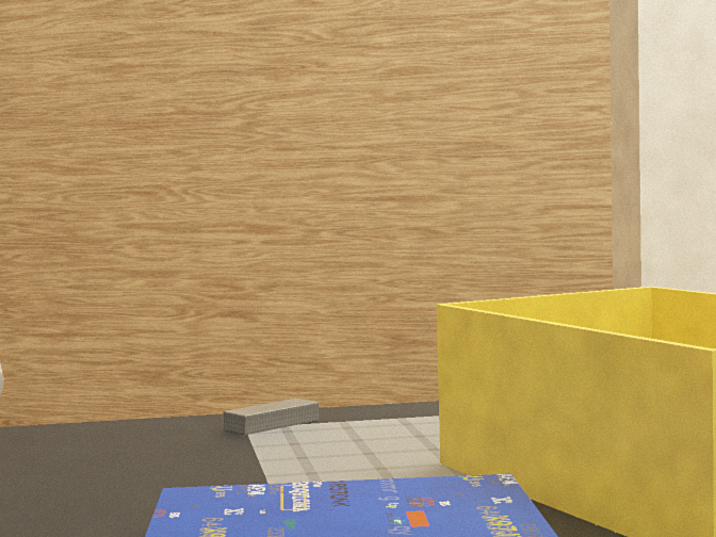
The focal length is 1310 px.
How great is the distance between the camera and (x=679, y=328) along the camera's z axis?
40.31 inches

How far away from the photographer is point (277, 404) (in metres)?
1.153

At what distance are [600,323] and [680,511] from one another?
1.022 ft

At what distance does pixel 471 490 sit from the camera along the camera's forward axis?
796 millimetres

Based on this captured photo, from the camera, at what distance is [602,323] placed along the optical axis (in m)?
1.032

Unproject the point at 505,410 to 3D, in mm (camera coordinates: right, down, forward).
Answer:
(101, 97, 893)

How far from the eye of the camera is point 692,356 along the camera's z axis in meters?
0.717

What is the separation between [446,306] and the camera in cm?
95.7

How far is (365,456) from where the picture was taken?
3.320ft

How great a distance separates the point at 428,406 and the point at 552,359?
386 mm

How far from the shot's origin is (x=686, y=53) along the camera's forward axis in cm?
210.8

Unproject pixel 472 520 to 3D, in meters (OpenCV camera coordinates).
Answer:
(0.064, 0.140, 0.730)

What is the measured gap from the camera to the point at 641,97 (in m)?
2.101

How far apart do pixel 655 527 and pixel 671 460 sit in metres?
0.045

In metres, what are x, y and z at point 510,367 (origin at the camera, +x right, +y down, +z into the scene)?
(0.103, 0.066, 0.884)

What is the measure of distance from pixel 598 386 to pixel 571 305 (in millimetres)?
227
